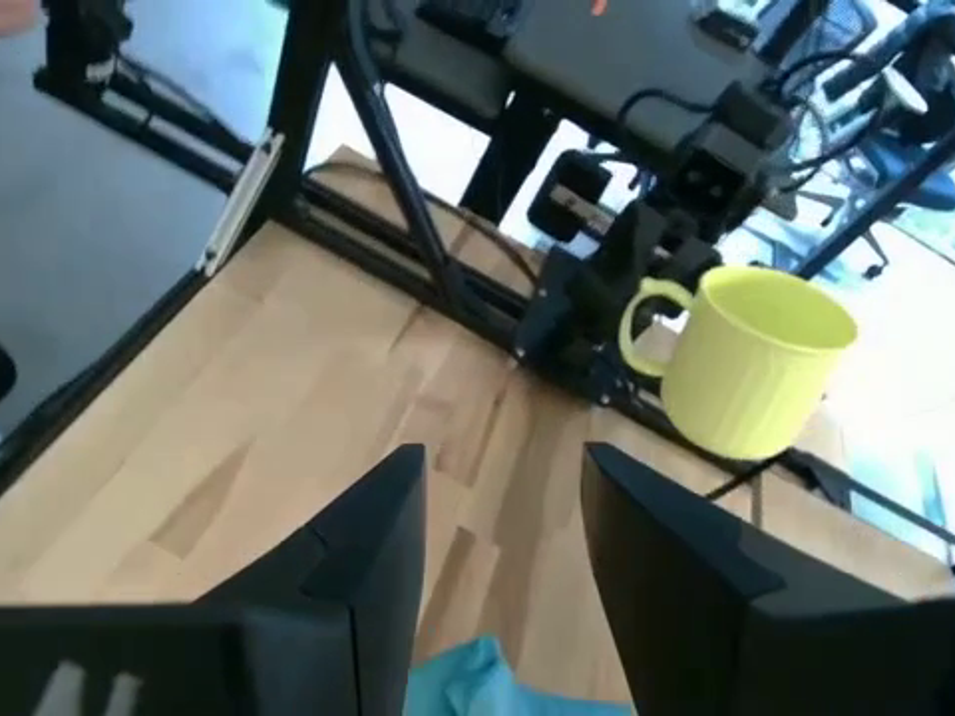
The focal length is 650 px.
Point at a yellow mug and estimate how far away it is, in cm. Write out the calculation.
Location: (729, 410)
Edges: (635, 296), (819, 402)
Size in pixels = √((819 − 635)² + (402 − 296)²) = 212 px
Real size ≈ 12.4 cm
Depth = focal length × real size ÷ size in pixels = 650 × 12.4 ÷ 212 = 38.0 cm
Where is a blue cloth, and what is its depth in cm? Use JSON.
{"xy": [464, 685], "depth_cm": 48.3}
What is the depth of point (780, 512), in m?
0.526
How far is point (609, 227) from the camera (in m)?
0.454
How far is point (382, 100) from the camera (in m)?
0.607
